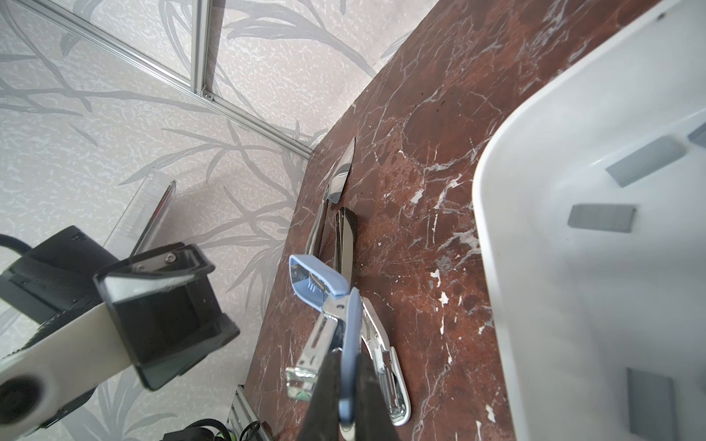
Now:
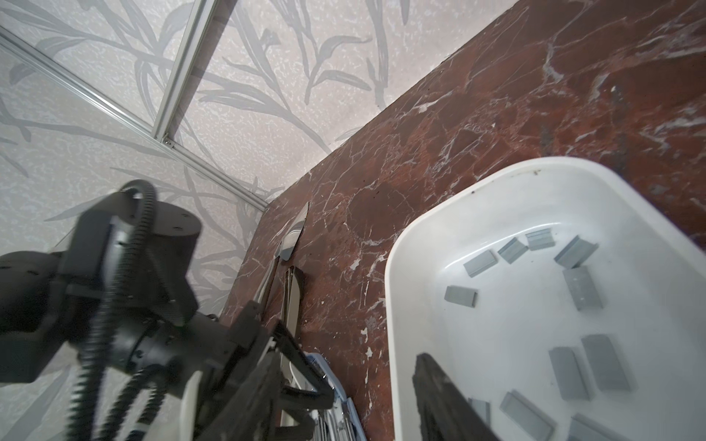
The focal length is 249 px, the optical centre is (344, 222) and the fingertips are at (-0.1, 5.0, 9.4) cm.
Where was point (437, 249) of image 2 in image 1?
[556, 150]
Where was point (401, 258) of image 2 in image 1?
[497, 170]
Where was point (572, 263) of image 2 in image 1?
out of view
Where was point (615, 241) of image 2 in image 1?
out of view
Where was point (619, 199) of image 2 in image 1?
out of view
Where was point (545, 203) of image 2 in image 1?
out of view
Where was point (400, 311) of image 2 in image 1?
[503, 243]
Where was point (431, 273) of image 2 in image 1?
[543, 189]
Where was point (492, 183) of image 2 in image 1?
out of view
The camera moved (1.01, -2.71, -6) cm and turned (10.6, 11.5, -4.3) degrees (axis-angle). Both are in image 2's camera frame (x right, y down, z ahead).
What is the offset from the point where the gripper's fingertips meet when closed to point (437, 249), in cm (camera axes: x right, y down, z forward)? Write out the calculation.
In image 1: (556, 150)
Lens distortion: small
With the camera's turn undone = (556, 150) rotated by (-10.6, -11.5, 4.3) degrees = (480, 216)
Shift in x = 480 - 437 = 43 px
Pixels from centre = 480 - 344 = 136 px
Depth = (focal length * move right - pixels from centre * move ahead) / shift = (249 * 1.01 - 136 * (-6)) / 43 = (251.49 - (-816)) / 43 = 1067.49 / 43 = 24.8 cm
Right of the camera = (x - centre x) * depth / focal length = (437 - 344) * 24.8 / 249 = 9.3 cm
Down from the camera = (y - centre y) * depth / focal length = (249 - 222) * 24.8 / 249 = 2.7 cm
Offset = (right, down, depth) - fingertips = (9.3, 2.7, 24.8) - (-0.1, 5.0, 9.4) = (9.4, -2.3, 15.4) cm
Would closing now pinch that exact spot? no
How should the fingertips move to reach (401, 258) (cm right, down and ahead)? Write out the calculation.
In image 1: (497, 170)
Lens distortion: small
With the camera's turn undone = (497, 170) rotated by (-10.6, -11.5, 4.3) degrees = (435, 228)
Shift in x = 435 - 401 = 34 px
Pixels from centre = 435 - 344 = 91 px
Depth = (focal length * move right - pixels from centre * move ahead) / shift = (249 * 1.01 - 91 * (-6)) / 34 = (251.49 - (-546)) / 34 = 797.49 / 34 = 23.5 cm
Right of the camera ~ 5.4 cm
Down from the camera ~ 3.2 cm
Offset = (right, down, depth) - fingertips = (5.4, 3.2, 23.5) - (-0.1, 5.0, 9.4) = (5.5, -1.8, 14.1) cm
Would closing now pinch that exact spot? no
